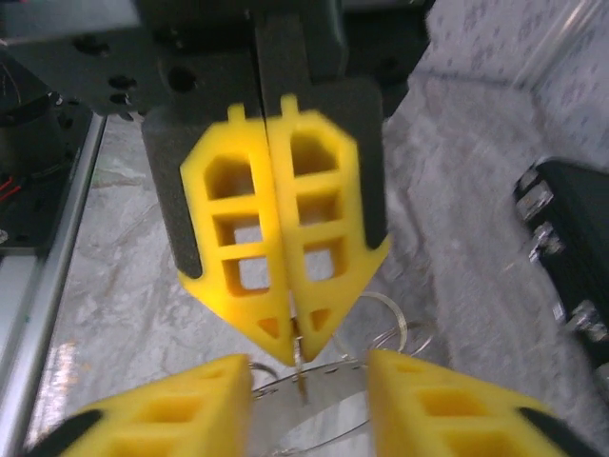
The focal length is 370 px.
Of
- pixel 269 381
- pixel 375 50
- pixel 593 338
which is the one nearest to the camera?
pixel 375 50

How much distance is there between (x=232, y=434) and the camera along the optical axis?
0.076 meters

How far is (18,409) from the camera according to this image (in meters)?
0.227

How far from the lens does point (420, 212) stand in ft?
1.374

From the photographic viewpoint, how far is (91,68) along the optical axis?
0.084 m

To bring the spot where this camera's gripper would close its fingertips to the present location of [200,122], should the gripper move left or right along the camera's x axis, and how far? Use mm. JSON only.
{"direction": "left", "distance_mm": 24}

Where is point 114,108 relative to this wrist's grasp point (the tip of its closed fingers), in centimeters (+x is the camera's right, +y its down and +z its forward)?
(-5.3, -6.9, 0.8)

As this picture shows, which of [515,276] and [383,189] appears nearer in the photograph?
[383,189]

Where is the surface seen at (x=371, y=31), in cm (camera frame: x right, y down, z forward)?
(1.9, -5.6, 10.5)

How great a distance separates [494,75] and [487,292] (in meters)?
0.544

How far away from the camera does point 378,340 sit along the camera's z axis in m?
0.308

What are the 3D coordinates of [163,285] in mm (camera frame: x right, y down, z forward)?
(-114, 45, 297)

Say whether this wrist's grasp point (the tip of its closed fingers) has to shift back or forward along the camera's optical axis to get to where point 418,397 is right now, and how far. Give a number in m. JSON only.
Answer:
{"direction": "back", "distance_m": 0.025}

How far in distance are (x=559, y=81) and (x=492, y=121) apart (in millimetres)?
217

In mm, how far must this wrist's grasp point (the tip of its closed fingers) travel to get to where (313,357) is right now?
3

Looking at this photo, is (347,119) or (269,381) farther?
(269,381)

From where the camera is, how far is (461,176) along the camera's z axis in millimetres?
481

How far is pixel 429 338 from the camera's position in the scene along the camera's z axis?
320mm

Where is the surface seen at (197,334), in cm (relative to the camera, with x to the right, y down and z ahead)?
(-8.1, 7.9, 27.9)

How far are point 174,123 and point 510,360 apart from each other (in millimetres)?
350

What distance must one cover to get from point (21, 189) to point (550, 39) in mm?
836

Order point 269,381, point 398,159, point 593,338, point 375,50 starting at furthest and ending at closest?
point 398,159 → point 593,338 → point 269,381 → point 375,50

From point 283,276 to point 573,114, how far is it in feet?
2.545

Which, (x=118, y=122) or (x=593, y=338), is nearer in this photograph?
(x=593, y=338)

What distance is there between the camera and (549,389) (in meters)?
0.314

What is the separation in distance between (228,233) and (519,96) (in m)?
0.764

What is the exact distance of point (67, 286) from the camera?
0.918 ft
